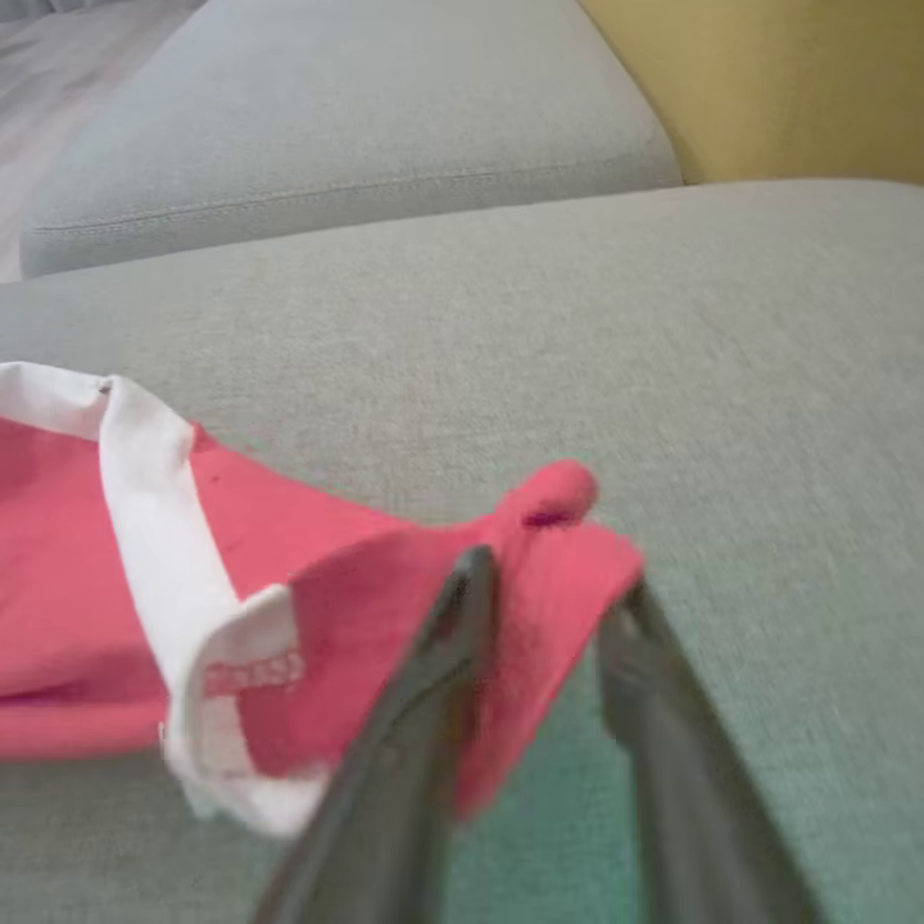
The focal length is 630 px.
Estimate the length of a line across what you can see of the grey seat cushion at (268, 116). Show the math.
Actual size ≈ 49.5 cm
Edge pixels: (71, 145), (621, 67)
Apparent size = √((621 − 71)² + (145 − 67)²) = 556 px
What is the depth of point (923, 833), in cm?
14.5
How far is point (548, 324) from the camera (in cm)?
26.6
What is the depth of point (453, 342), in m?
0.258
